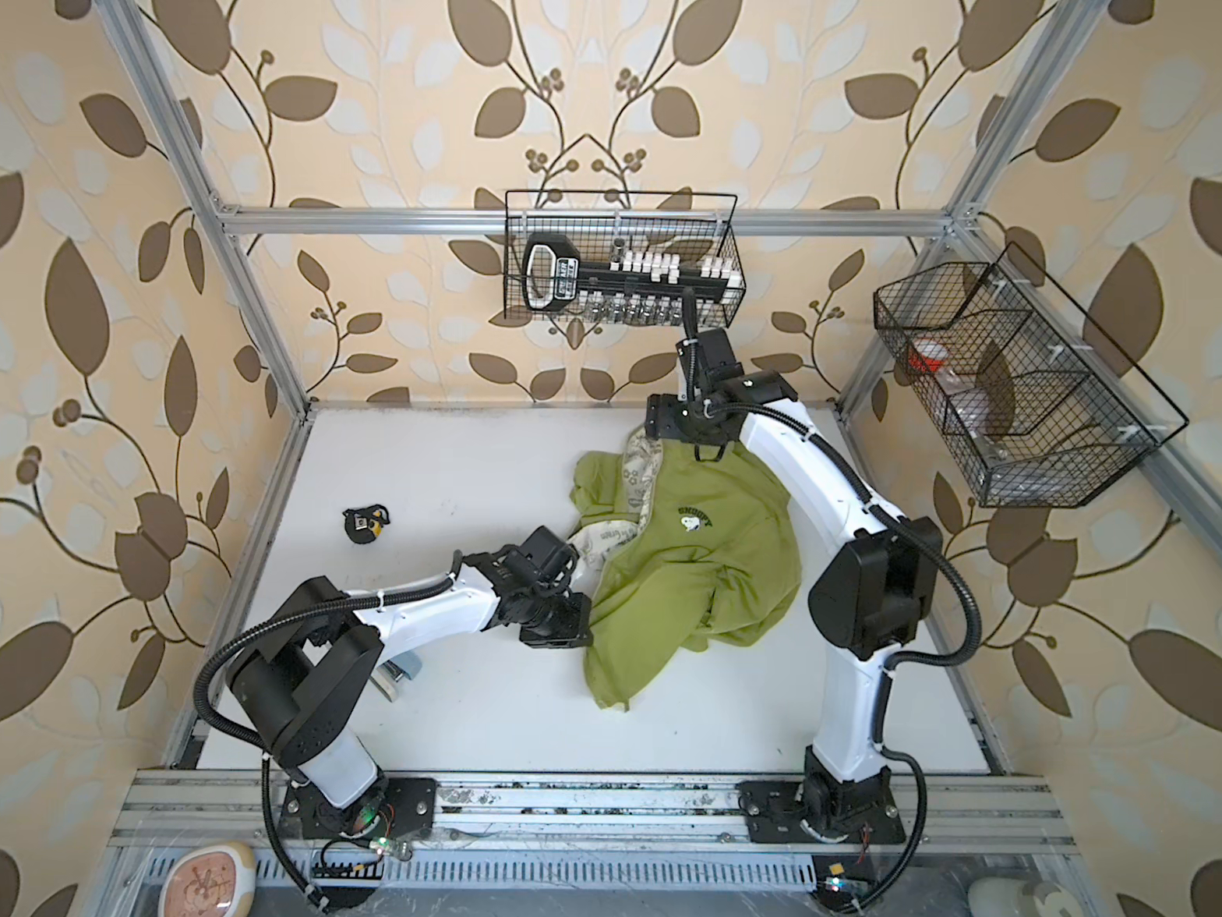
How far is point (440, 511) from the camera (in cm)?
106.2
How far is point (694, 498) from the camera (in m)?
0.99
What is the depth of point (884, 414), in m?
1.16
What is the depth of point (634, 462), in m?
1.11
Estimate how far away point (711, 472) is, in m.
1.01
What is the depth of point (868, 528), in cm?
52.6
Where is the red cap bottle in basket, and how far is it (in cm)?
(929, 356), 82.2 cm
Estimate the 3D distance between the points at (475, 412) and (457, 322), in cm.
20.2
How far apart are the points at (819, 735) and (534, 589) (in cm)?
37.2
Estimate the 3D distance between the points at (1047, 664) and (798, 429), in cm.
55.9
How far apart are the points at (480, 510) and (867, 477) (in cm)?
79.5
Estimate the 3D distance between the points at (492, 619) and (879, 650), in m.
0.39
